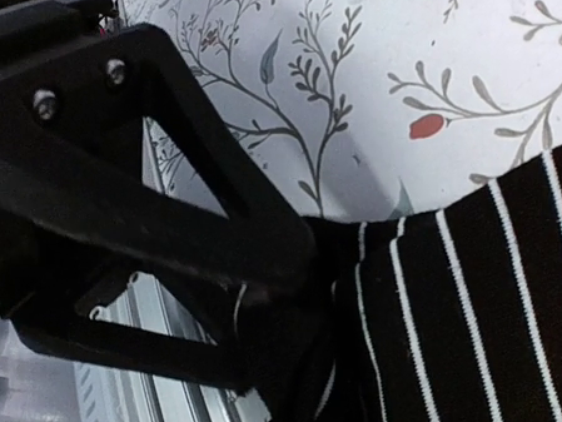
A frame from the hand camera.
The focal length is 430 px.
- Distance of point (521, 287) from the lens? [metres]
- It's roughly 0.070 m from the lens.
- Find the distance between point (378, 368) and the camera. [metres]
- Point (378, 368) sits about 0.088 m away.
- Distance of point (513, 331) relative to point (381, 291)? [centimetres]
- Straight line: 3.3 cm.
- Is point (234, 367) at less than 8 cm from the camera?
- No.
